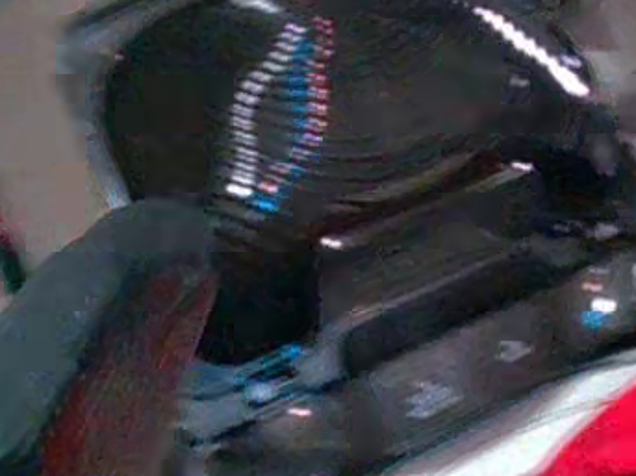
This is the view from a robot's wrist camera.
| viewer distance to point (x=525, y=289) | 70.7 centimetres |
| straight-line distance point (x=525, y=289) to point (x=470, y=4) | 28.7 centimetres |
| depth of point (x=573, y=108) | 70.9 centimetres |
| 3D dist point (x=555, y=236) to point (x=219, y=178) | 32.3 centimetres |
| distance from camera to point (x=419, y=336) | 69.3 centimetres |
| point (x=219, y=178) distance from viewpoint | 67.8 centimetres |
